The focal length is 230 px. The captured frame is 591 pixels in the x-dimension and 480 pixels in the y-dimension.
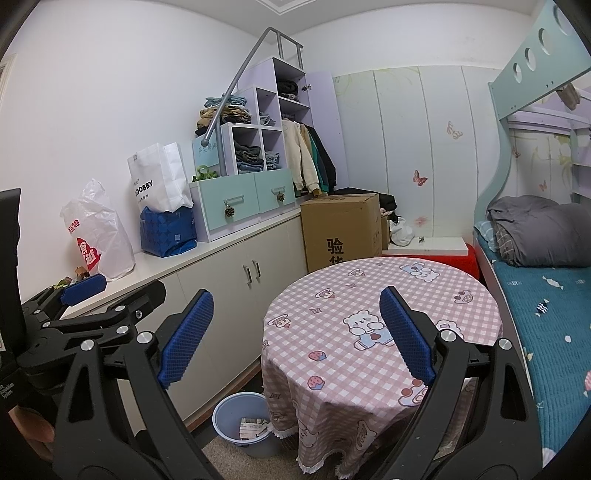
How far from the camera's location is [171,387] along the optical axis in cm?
66.1

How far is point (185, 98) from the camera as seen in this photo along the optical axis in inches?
46.32

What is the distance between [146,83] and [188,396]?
167.0 cm

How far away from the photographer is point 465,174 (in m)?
1.410

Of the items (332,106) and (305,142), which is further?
(332,106)

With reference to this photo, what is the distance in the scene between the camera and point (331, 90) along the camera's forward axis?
171.0 centimetres

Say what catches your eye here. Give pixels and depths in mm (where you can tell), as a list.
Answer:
- bed [554,314]
- table [462,294]: 430 mm

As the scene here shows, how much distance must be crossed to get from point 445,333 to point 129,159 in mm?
1184

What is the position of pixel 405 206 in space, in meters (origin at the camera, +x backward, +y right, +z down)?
(-1.742, 0.906, -0.172)

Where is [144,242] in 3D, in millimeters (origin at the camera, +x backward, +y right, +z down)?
(-934, -742, 76)

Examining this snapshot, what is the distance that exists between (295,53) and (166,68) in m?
1.307

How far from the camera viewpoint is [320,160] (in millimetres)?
1638

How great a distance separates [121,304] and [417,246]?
1772 millimetres

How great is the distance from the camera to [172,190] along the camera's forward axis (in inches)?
33.67

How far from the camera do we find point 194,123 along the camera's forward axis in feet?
4.135

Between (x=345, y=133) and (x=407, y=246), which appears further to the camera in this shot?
(x=345, y=133)

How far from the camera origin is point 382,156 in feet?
5.682
